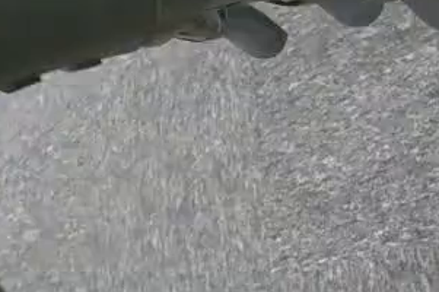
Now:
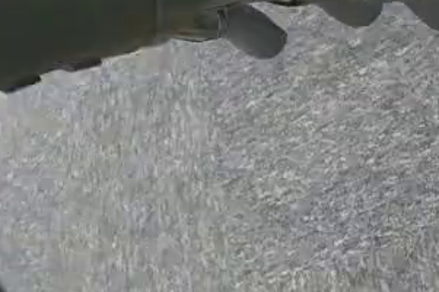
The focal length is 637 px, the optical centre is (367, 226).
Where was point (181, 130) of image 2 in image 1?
[221, 110]
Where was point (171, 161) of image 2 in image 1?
[210, 140]
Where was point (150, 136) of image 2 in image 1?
[190, 114]
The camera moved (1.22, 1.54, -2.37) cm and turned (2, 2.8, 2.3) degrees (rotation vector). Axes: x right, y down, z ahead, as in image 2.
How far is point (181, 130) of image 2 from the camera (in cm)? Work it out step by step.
Match in image 1: (221, 110)
Lens distortion: small
Without the rotation = (221, 110) rotated by (-2, -2.8, -2.3) degrees = (185, 138)
Parallax in y = 138 - 130 = 8 px, too small to triangulate
Depth by eye: about 102.5 cm
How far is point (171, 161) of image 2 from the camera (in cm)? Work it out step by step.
Match in image 1: (210, 140)
Lens distortion: small
Without the rotation = (210, 140) rotated by (-2, -2.8, -2.3) degrees = (174, 169)
Parallax in y = 169 - 161 = 8 px, too small to triangulate
Depth by eye: about 102.8 cm
